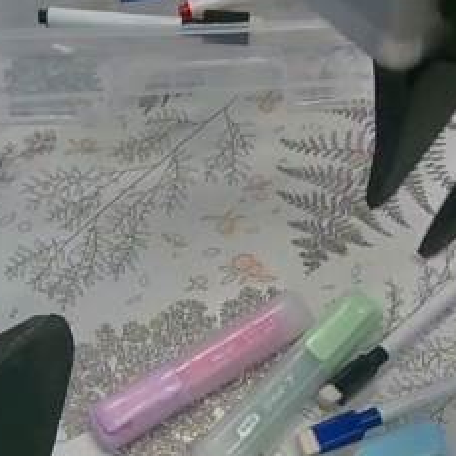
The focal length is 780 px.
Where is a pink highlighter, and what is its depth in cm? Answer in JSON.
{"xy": [264, 332], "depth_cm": 38.2}
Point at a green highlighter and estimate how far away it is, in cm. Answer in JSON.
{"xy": [260, 421], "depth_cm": 36.0}
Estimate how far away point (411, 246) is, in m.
0.429
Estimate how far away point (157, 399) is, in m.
0.358
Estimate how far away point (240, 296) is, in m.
0.406
